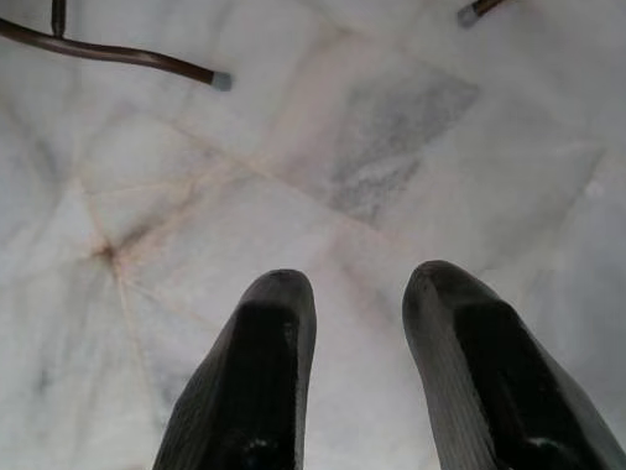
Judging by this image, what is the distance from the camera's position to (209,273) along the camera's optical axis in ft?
2.401

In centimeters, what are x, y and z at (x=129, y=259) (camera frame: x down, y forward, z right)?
(3.8, 76.8, -28.0)

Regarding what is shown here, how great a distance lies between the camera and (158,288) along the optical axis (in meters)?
0.745

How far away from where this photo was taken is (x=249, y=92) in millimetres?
788

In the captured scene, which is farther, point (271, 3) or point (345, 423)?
point (271, 3)

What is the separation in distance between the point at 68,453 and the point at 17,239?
13.95 inches

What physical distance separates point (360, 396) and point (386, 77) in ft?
1.502

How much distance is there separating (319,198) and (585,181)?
35.8 centimetres

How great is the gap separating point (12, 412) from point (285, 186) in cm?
54.6

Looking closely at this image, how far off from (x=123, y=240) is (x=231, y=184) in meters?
0.193

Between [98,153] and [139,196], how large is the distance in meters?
0.113

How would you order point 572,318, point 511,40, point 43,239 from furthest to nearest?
1. point 43,239
2. point 511,40
3. point 572,318

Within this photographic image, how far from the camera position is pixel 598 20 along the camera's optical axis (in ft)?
2.380

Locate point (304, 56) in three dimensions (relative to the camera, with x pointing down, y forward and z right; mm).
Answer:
(-277, 784, -12)

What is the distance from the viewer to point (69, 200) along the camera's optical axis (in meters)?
0.821

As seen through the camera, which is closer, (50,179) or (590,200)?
(590,200)

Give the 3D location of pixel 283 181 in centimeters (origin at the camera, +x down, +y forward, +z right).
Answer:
(-7.8, 73.7, -4.2)

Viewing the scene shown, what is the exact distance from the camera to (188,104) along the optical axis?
0.806 m

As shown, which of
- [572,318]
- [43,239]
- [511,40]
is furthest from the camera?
[43,239]

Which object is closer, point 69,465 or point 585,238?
point 585,238

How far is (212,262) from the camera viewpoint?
0.734 m

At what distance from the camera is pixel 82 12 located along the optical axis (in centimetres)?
88.5

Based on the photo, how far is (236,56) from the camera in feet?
2.661
